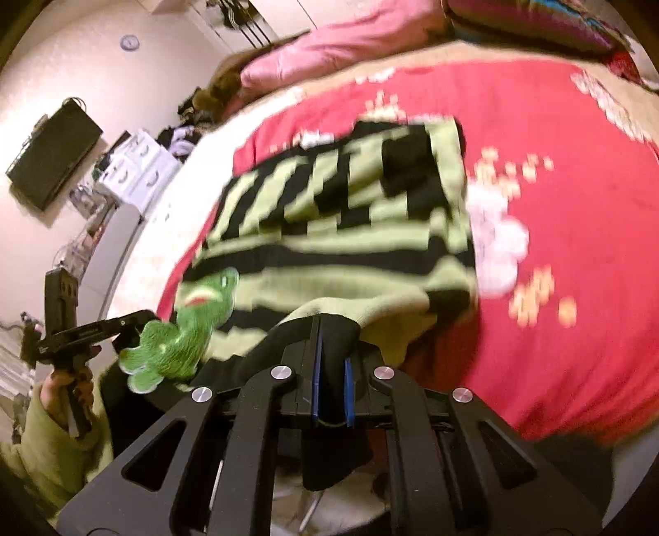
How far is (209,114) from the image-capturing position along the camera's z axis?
1.006 m

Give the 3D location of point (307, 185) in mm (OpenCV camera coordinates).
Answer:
(-31, -109, 348)

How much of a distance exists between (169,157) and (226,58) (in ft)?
3.270

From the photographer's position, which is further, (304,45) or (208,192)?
(304,45)

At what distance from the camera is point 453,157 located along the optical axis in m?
0.249

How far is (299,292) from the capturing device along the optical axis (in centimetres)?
25.6

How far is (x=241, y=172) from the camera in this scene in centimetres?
49.8

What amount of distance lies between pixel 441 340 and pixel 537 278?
0.315 ft

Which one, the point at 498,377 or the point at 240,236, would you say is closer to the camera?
the point at 498,377

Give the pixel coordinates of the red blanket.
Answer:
(555, 230)

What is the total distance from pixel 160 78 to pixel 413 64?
2.609m

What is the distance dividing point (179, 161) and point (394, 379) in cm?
210.1

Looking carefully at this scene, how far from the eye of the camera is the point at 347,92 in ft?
1.612

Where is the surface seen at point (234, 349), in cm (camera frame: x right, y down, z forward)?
(-10.4, 9.4, 25.2)

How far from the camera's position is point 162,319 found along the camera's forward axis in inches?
14.57

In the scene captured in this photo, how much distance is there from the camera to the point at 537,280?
0.497ft

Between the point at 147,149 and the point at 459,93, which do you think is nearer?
the point at 459,93

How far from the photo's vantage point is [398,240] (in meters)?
0.234
